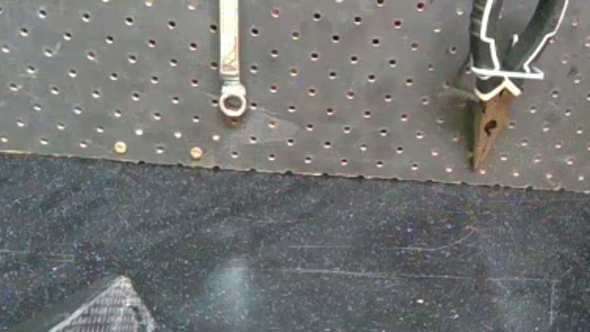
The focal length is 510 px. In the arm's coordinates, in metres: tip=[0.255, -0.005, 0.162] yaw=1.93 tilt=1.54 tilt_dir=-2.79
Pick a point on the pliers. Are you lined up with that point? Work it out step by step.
Pliers: pixel (507, 54)
Where the gripper would land if lowered straight down: below the picture
Offset right in the picture ≈ 0.078 m
Offset up in the picture ≈ 0.238 m
Picture right, in the arm's axes = (cos(yaw), sin(yaw)) = (cos(1.93), sin(1.93)) = (-0.352, 0.936)
Picture up, in the arm's axes = (-sin(yaw), cos(yaw)) = (-0.936, -0.352)
Move = offset right * picture right + offset up * picture up = 0.078 * (-0.352, 0.936) + 0.238 * (-0.936, -0.352) = (-0.250, -0.011) m
New position = tip + move = (0.255, -0.005) + (-0.250, -0.011) = (0.005, -0.016) m
Distance to move = sqrt((-0.250)^2 + (-0.011)^2) = 0.250 m
Lined up (within 0.02 m)? 0.250 >= 0.02, so no
